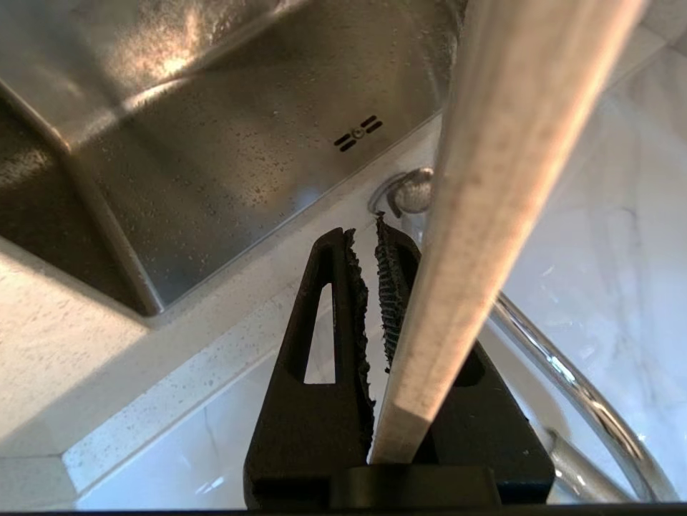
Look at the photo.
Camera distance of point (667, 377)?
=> roughly 444 mm
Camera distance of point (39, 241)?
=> roughly 279 mm
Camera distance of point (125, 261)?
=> roughly 395 mm
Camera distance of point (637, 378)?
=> roughly 444 mm
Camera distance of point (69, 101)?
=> roughly 397 mm
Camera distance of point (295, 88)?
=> roughly 456 mm
